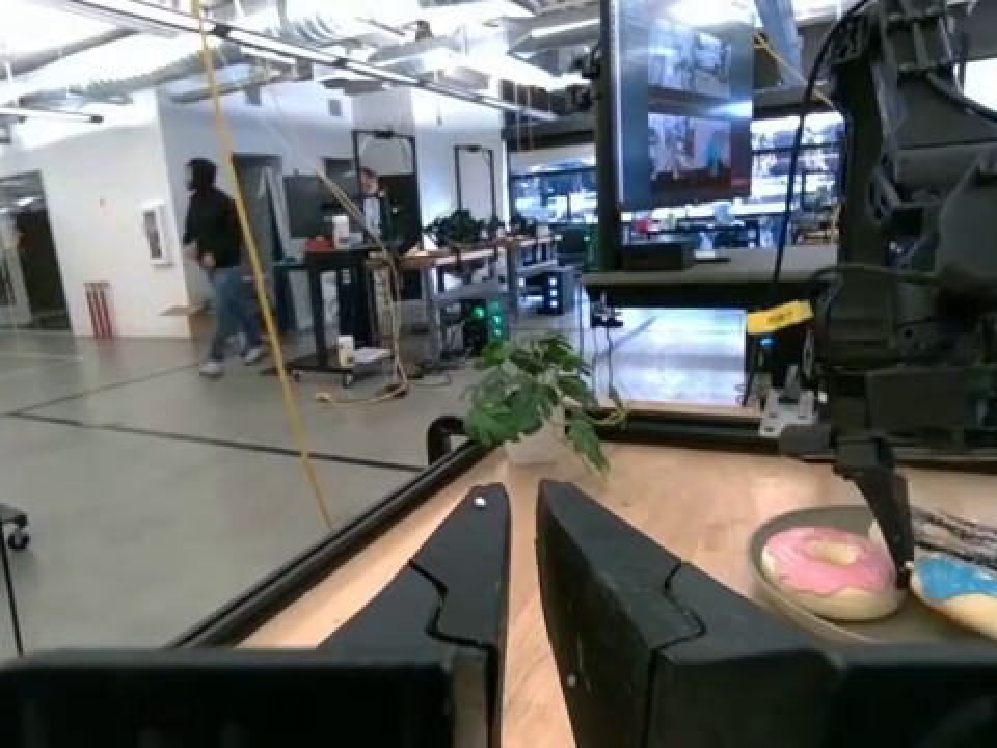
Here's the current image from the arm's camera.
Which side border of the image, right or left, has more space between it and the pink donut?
Left
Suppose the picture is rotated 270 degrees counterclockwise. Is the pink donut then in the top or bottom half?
Bottom
